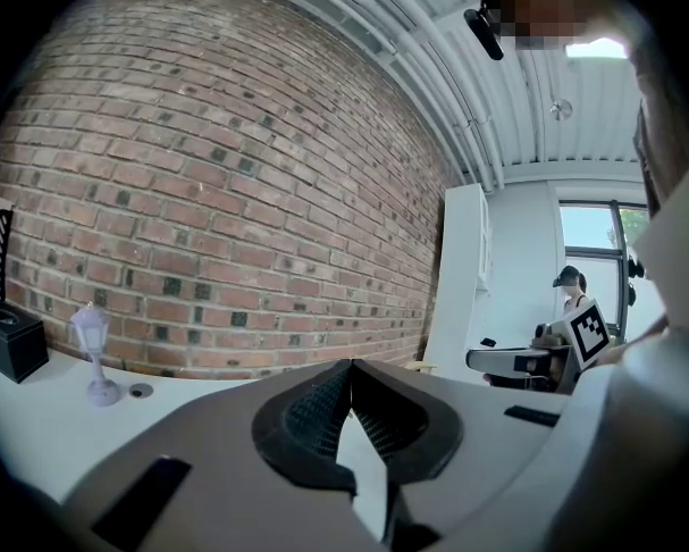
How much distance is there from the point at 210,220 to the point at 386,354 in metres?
0.93

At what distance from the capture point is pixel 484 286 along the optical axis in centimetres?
117.9

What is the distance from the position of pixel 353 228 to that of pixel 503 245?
200.9cm

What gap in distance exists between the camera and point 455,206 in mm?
1041

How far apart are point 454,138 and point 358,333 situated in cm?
183.2

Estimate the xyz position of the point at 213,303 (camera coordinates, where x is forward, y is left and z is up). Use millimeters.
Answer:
(376, 333, -72)

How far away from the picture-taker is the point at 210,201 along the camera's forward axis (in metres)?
0.35

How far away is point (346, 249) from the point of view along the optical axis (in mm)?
634

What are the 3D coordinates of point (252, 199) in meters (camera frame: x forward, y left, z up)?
(0.414, 0.253, 0.209)

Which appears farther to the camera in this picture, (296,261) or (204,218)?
(296,261)

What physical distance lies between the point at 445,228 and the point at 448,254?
200 millimetres

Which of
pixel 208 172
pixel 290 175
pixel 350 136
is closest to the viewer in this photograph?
pixel 208 172

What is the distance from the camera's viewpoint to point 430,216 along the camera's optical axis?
107.9 centimetres

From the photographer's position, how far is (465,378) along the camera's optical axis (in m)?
0.79

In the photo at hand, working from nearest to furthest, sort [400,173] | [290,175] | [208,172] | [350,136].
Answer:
[208,172]
[290,175]
[350,136]
[400,173]

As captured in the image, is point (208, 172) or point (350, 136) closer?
point (208, 172)

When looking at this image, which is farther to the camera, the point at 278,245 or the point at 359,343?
the point at 359,343

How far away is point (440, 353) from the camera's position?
3.102 ft

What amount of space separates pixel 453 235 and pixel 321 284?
985 mm

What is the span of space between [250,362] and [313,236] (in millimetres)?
435

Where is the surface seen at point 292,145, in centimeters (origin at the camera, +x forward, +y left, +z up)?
(45.9, 17.1, 41.8)

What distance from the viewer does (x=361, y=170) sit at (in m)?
0.65

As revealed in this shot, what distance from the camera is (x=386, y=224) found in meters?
0.77
